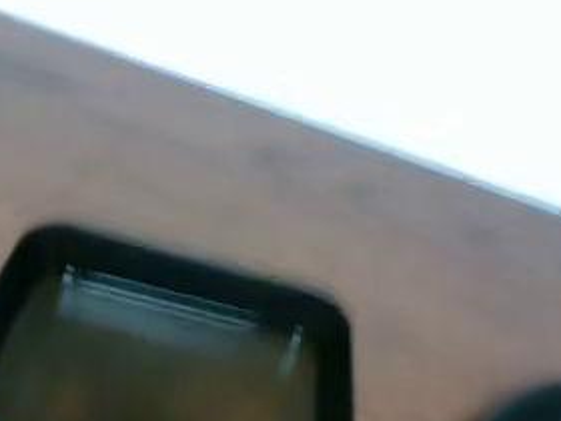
estimated depth of point (x=85, y=383):
32.6 cm.
estimated depth of point (x=429, y=319):
44.8 cm.
estimated depth of point (x=47, y=133):
47.9 cm.
estimated depth of point (x=487, y=83):
58.9 cm.
estimated depth of point (x=471, y=295):
48.5 cm.
estimated depth of point (x=215, y=291):
37.2 cm.
distance camera to point (x=175, y=243):
43.0 cm.
point (x=175, y=243) to point (x=215, y=291) straight line:
7.1 cm.
